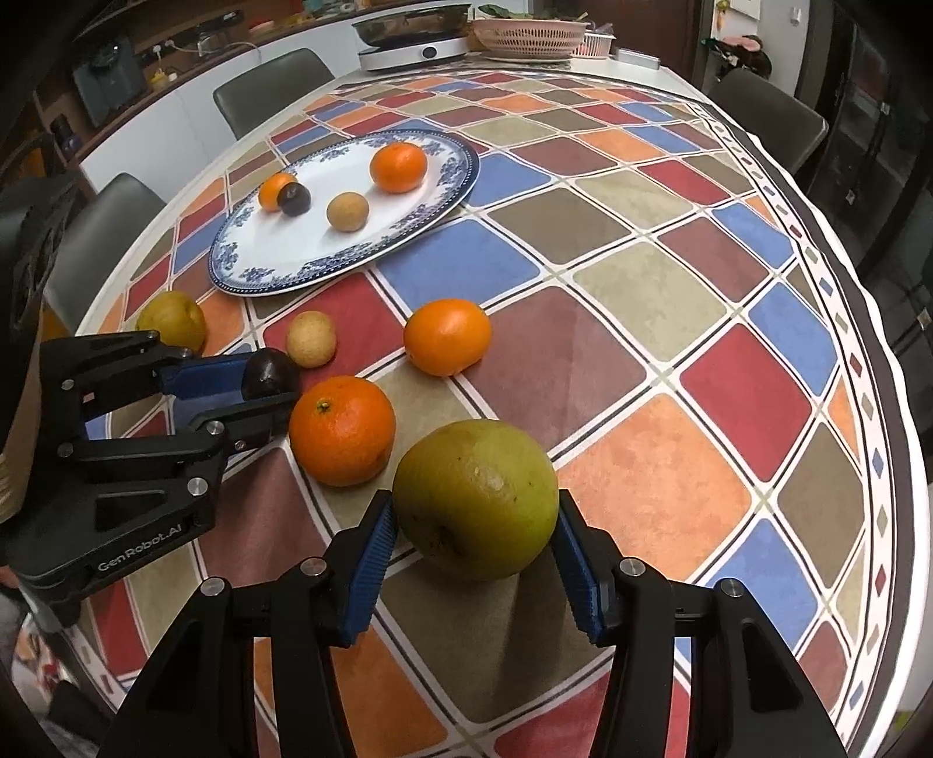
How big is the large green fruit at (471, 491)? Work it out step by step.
Real size: about 4.5 cm
Edges: (423, 438), (533, 559)
Apparent size = sqrt((533 - 423)^2 + (559 - 438)^2) = 164 px
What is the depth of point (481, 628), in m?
0.106
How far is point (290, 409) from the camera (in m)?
0.135
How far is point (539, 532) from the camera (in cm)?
8.9
